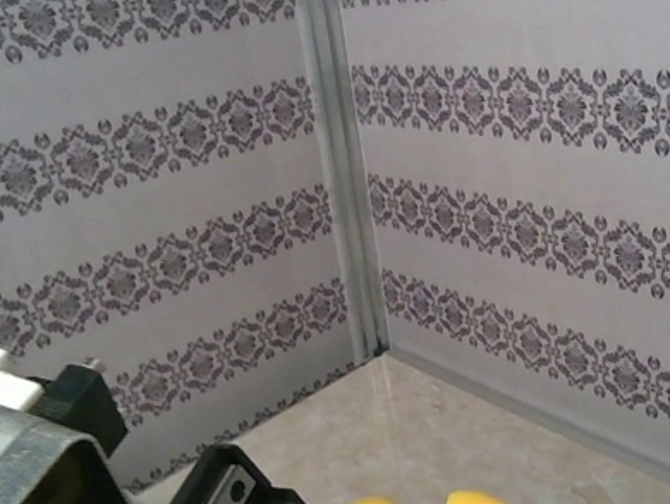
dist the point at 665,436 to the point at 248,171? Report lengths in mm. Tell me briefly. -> That's roughly 543 mm.
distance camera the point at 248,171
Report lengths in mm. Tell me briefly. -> About 818 mm.
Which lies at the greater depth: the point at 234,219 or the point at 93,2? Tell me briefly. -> The point at 234,219 is further.
